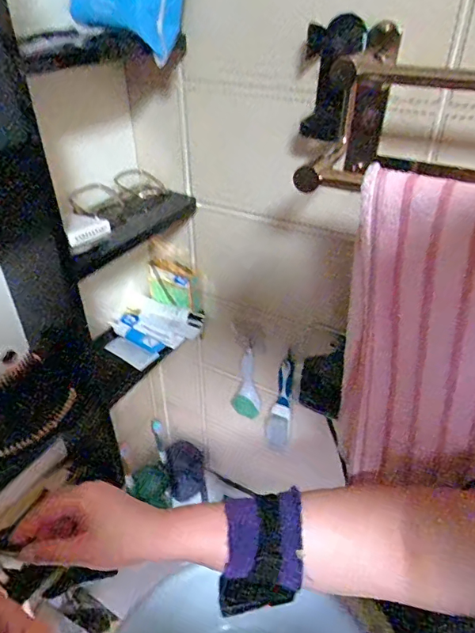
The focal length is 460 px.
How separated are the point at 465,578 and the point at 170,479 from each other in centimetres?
64.2

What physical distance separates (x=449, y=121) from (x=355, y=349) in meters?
0.23

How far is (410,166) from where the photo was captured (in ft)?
1.54

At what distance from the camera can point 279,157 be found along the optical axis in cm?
55.4

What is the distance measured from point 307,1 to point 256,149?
20.2cm

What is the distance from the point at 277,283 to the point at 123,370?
244mm

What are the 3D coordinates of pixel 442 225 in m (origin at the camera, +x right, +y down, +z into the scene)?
(0.148, -0.066, 0.330)

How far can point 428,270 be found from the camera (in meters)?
0.35

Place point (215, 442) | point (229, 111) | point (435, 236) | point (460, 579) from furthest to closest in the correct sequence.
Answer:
1. point (215, 442)
2. point (229, 111)
3. point (460, 579)
4. point (435, 236)

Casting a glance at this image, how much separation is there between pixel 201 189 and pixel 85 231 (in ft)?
0.68

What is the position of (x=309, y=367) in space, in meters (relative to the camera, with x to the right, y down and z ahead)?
(0.090, 0.064, 0.575)

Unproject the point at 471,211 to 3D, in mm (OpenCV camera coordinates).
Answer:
(164, -73, 318)

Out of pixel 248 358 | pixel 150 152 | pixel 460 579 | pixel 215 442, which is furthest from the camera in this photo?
pixel 215 442

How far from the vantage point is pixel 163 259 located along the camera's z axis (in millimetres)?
709

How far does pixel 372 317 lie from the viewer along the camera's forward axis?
0.39 m

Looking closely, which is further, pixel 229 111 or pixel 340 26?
pixel 229 111

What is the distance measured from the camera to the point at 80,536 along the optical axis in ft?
1.32

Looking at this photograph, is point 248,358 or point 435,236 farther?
point 248,358

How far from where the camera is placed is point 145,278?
2.376 feet

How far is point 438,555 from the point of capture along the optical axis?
15.12 inches

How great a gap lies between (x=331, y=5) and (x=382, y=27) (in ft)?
0.61

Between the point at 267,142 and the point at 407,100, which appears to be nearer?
the point at 407,100

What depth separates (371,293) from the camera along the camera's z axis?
380 millimetres
